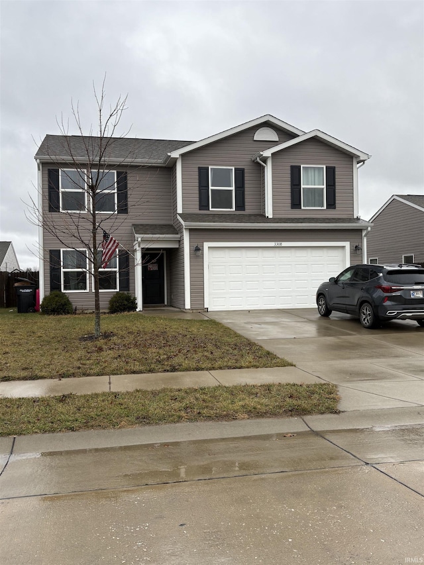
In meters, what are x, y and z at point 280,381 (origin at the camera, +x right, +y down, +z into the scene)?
(1.05, 1.51, 7.19)

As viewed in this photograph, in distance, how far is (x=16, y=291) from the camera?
19766mm

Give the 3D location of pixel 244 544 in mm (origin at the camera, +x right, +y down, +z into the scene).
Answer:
(205, 1670, 2994)

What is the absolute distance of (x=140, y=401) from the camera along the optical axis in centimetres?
609

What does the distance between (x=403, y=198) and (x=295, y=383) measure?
78.0ft

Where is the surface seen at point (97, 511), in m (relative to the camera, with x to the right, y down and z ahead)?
(-0.84, 1.68, 3.43)

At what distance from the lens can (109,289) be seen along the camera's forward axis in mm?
18297

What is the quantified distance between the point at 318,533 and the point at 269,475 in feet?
3.15

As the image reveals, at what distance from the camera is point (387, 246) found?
2923cm

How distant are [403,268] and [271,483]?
9.56 metres

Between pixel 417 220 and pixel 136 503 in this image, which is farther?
pixel 417 220

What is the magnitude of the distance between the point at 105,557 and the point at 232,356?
616 cm

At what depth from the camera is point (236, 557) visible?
9.36 feet

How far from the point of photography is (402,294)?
11.7 meters

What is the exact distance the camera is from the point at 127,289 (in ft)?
60.4

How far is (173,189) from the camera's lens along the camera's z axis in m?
18.8

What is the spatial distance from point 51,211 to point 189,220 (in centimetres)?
539

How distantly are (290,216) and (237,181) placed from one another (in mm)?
2464

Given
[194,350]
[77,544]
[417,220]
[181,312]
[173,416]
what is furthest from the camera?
[417,220]

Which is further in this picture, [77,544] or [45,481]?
[45,481]

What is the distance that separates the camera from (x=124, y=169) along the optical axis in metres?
18.5

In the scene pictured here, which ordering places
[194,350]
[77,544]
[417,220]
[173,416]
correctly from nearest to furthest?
[77,544]
[173,416]
[194,350]
[417,220]

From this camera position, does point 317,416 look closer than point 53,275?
Yes
